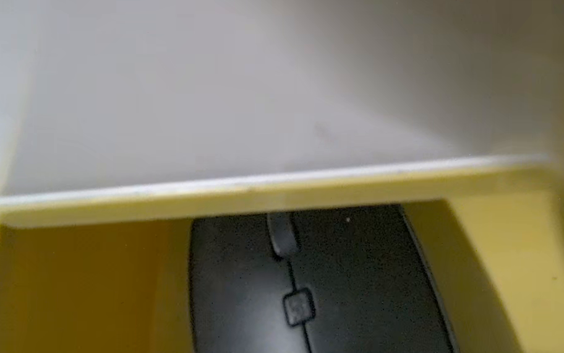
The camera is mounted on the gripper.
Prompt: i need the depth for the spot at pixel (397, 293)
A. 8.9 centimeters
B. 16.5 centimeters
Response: A

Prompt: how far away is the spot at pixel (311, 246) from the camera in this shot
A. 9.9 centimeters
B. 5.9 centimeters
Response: A

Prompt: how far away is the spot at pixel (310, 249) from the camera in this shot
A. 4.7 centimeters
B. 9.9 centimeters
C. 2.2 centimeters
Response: B

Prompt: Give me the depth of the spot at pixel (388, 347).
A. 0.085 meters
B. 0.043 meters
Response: A

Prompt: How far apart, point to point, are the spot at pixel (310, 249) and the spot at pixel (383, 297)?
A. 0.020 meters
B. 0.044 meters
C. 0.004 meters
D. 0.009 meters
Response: A

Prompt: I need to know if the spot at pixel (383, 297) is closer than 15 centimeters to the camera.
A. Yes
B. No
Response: A

